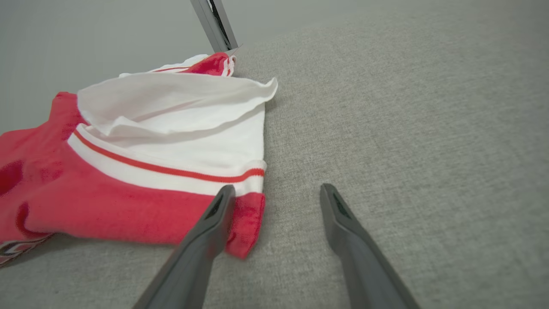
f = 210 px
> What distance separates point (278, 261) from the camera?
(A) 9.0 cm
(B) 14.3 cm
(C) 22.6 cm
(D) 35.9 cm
A
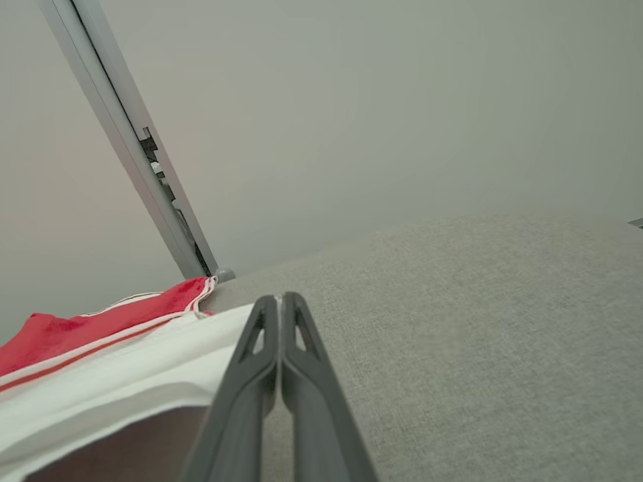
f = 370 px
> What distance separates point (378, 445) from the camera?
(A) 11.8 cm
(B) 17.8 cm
B
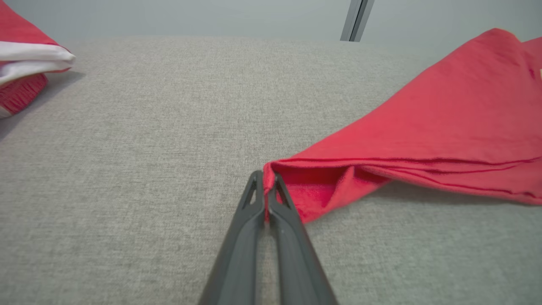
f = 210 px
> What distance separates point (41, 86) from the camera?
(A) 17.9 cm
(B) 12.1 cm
A
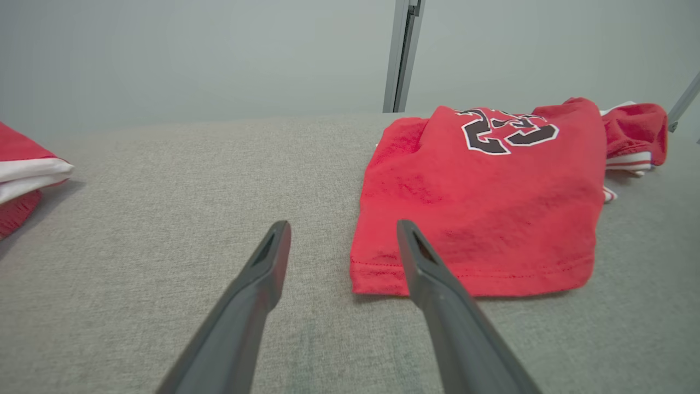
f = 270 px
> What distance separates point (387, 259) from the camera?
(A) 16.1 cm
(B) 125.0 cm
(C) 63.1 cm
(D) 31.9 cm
A
